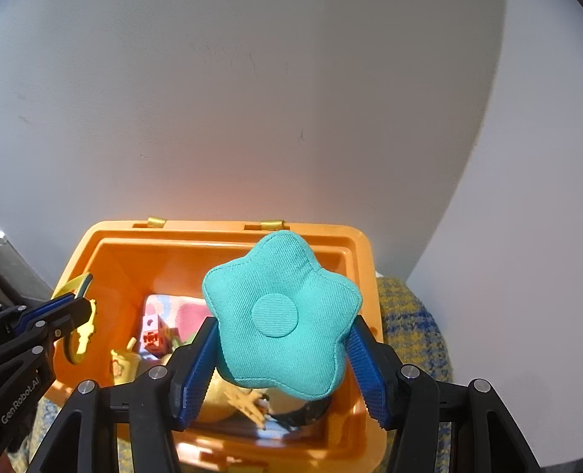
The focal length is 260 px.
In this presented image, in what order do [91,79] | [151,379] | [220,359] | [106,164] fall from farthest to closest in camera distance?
[106,164], [91,79], [220,359], [151,379]

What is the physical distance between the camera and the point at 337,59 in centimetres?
19.4

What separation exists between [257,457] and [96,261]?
0.250 metres

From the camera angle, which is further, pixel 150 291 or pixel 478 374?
pixel 150 291

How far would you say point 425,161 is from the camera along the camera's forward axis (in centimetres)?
26.5

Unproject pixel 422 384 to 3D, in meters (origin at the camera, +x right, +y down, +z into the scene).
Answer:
(0.042, 0.045, 0.064)

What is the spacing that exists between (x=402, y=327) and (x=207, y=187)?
0.304 meters

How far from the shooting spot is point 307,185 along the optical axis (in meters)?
0.304

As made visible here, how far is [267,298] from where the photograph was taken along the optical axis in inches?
4.34

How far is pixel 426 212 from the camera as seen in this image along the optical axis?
319 mm

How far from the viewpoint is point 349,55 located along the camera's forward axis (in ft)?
0.623

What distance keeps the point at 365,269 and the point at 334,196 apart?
0.137 m

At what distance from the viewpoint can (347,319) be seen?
105mm

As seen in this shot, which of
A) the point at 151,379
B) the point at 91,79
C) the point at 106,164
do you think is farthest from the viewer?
the point at 106,164

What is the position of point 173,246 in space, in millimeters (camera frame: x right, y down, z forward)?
(-114, 9, 233)

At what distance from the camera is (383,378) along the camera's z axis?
0.070m

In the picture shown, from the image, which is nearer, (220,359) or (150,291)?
(220,359)

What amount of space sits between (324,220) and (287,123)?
5.51 inches

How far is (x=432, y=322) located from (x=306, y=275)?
275mm

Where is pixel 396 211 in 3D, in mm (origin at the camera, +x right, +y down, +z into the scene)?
(140, -34, 325)

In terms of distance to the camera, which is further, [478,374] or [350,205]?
[350,205]

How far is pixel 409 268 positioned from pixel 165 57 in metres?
0.451

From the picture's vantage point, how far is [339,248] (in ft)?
0.735
